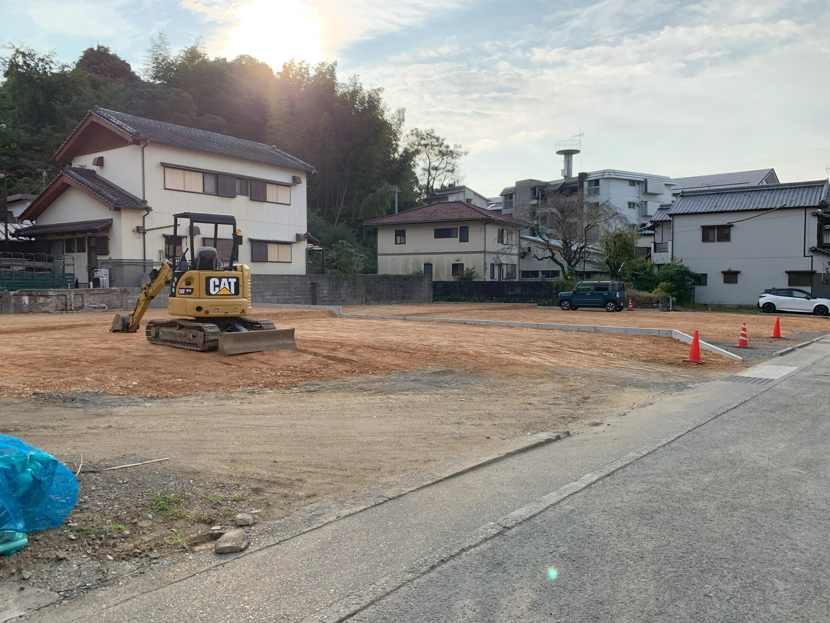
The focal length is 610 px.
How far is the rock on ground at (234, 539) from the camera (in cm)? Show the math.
Edge pixels: (215, 545), (249, 541)
Physical span ≈ 21.9 cm
Span in pixels = sqrt((249 - 215)^2 + (545 - 541)^2) = 34 px
Distance = focal length * physical span / span in pixels = 610 * 21.9 / 34 = 392.9 cm
